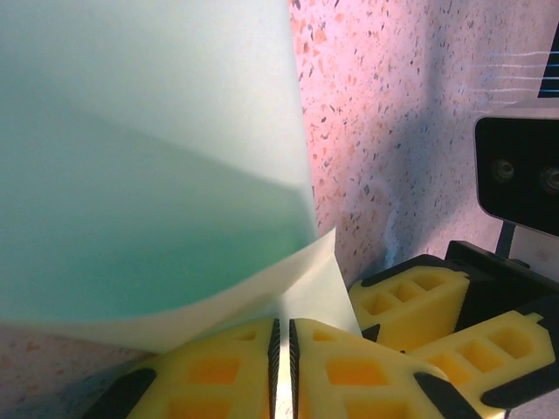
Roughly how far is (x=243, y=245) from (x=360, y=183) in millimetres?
59

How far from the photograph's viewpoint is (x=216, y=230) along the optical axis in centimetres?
7.4

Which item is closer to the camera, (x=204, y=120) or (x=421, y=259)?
(x=204, y=120)

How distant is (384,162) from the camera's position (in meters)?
0.134

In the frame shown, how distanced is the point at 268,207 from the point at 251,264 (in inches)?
0.58

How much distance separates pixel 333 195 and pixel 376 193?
3.2 centimetres

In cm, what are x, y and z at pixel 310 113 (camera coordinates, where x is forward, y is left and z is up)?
(9.1, -0.8, 2.5)

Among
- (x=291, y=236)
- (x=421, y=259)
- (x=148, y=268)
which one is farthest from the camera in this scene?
(x=421, y=259)

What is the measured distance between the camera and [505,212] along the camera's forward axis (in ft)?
0.454

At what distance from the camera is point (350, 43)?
0.097 metres

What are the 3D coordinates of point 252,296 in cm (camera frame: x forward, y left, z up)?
(8.5, 0.7, -2.2)

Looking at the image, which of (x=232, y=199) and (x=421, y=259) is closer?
(x=232, y=199)

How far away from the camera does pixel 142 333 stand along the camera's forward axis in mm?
66

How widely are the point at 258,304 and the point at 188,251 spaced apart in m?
0.027

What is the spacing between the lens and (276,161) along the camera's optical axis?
0.279ft

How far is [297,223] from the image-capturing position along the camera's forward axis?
0.096m

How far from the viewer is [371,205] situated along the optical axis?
135mm
